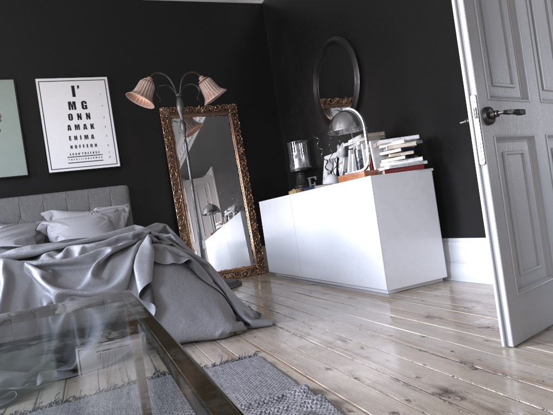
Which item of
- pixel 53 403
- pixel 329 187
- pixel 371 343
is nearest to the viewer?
pixel 53 403

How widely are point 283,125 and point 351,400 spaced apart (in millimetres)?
4942

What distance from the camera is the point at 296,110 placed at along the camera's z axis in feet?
19.4

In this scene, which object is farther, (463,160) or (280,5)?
(280,5)

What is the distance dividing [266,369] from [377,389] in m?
0.59

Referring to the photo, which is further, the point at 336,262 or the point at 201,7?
the point at 201,7

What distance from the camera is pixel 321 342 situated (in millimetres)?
2530

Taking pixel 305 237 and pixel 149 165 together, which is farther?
pixel 149 165

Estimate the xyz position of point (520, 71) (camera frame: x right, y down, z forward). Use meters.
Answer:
(1.17, -0.70, 2.29)

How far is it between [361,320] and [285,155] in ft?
12.5

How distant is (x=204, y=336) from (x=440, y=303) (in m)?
1.48

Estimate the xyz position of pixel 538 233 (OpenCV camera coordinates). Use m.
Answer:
(1.25, 0.08, 2.28)

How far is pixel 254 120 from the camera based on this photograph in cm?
628

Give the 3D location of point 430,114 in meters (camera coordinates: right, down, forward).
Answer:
(1.20, -0.80, 3.74)

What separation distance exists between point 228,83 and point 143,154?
4.73 ft

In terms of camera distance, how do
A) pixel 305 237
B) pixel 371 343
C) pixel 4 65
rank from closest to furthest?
1. pixel 371 343
2. pixel 305 237
3. pixel 4 65

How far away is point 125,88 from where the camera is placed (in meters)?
5.70

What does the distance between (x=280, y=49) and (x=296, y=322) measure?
13.5ft

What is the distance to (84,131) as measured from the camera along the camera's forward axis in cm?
545

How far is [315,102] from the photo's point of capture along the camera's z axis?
5.30m

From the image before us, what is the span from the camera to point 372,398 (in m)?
1.73

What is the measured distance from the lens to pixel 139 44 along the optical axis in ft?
19.0

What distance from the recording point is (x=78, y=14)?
5.54 meters
